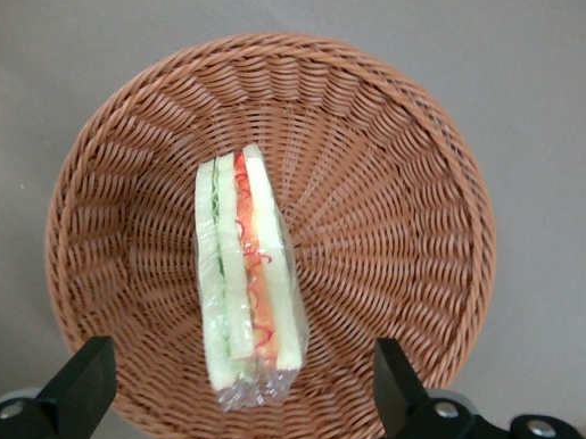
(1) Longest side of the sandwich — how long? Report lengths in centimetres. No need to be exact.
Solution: 15 centimeters or so.
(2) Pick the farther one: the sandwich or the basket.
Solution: Looks like the basket.
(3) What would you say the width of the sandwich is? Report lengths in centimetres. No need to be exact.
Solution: It's about 6 centimeters across.
